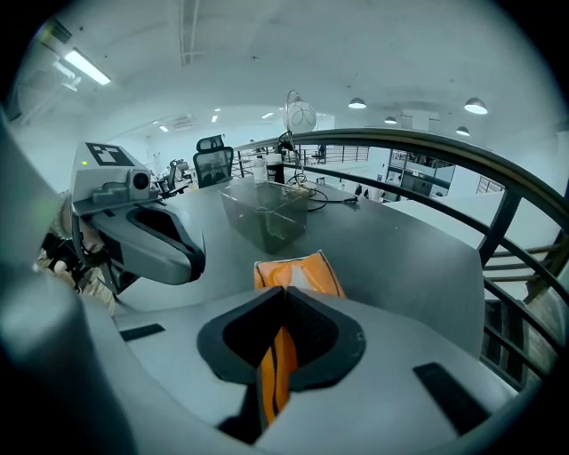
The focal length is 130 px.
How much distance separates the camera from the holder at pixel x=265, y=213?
0.227 meters
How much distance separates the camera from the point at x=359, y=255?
0.239 meters
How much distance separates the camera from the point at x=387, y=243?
0.257 meters
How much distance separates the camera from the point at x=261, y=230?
0.240 meters
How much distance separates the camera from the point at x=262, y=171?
0.691 meters
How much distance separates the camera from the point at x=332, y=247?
0.265 meters
